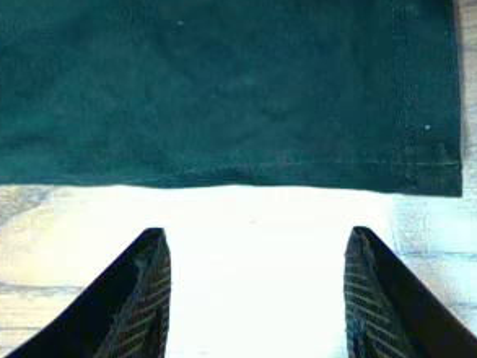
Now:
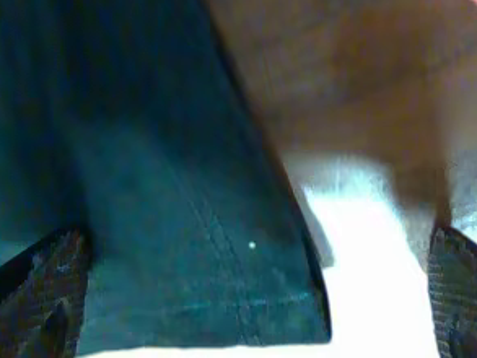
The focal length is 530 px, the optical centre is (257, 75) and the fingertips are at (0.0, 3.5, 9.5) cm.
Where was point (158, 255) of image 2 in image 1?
[362, 125]
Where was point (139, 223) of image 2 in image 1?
[359, 100]
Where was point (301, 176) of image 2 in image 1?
[470, 89]
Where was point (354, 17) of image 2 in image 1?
out of view
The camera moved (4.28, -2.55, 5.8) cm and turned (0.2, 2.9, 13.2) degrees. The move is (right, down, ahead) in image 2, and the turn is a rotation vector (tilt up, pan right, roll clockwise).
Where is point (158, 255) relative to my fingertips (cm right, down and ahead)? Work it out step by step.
Match in image 1: (362, 125)
Lens distortion: small
Without the rotation = (362, 125) rotated by (-0.2, -2.9, -13.2) degrees = (343, 104)
Parallax in x = 343 − 158 = 185 px
Pixels from centre = 343 − 257 = 86 px
Depth = (focal length × move right − pixels from centre × move ahead) / parallax = (530 × 4.28 − 86 × 5.8) / 185 = (2268.4 − 498.8) / 185 = 1769.6 / 185 = 9.6 cm
Right of the camera = (x − centre x) × depth / focal length = (158 − 257) × 9.6 / 530 = -1.8 cm
Down from the camera = (y − centre y) × depth / focal length = (255 − 75) × 9.6 / 530 = 3.3 cm
Offset = (right, down, depth) − fingertips = (-1.8, 3.3, 9.6) − (0.0, 3.5, 9.5) = (-1.8, -0.2, 0.1) cm
Between the fingers? yes
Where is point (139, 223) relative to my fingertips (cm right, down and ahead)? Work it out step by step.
Match in image 1: (359, 100)
Lens distortion: small
Without the rotation = (359, 100) rotated by (-0.2, -2.9, -13.2) degrees = (335, 81)
Parallax in x = 335 − 139 = 196 px
Pixels from centre = 335 − 257 = 78 px
Depth = (focal length × move right − pixels from centre × move ahead) / parallax = (530 × 4.28 − 78 × 5.8) / 196 = (2268.4 − 452.4) / 196 = 1816 / 196 = 9.3 cm
Right of the camera = (x − centre x) × depth / focal length = (139 − 257) × 9.3 / 530 = -2.1 cm
Down from the camera = (y − centre y) × depth / focal length = (223 − 75) × 9.3 / 530 = 2.6 cm
Offset = (right, down, depth) − fingertips = (-2.1, 2.6, 9.3) − (0.0, 3.5, 9.5) = (-2.1, -0.9, -0.2) cm
Between the fingers? maybe
